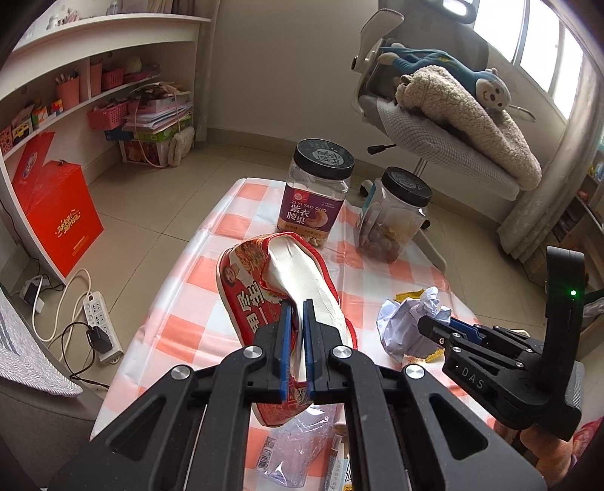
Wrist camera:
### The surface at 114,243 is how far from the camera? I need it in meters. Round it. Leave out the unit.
0.64

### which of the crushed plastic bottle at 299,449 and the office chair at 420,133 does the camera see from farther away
office chair

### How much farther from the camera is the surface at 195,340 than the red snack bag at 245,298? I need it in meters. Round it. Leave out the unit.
0.14

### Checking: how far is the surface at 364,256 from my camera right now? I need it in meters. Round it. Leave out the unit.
0.43

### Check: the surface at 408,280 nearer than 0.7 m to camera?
Yes

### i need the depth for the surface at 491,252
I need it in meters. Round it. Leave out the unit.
1.06

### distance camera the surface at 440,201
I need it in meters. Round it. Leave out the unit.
1.22

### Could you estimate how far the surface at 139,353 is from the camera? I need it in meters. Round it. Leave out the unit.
0.23

